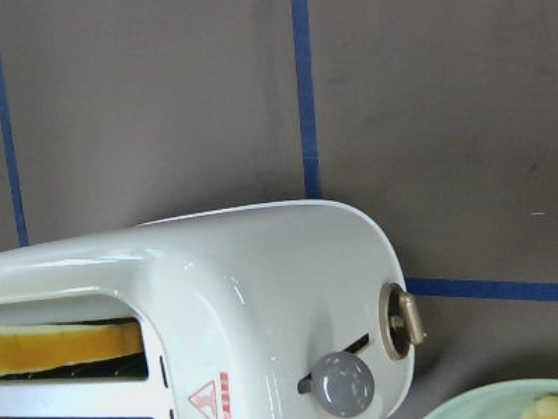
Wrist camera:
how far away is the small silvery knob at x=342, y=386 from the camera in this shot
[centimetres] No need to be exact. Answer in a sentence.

The small silvery knob at x=342, y=386 lies at roughly 24 centimetres from the camera.

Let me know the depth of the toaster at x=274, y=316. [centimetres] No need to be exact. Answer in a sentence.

Seen from the camera, the toaster at x=274, y=316 lies at a depth of 24 centimetres.

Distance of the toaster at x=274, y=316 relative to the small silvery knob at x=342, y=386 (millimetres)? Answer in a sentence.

The toaster at x=274, y=316 lies at a distance from the small silvery knob at x=342, y=386 of about 36 millimetres.

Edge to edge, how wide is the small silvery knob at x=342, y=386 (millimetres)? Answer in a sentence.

To grasp the small silvery knob at x=342, y=386, the gripper must open about 24 millimetres.

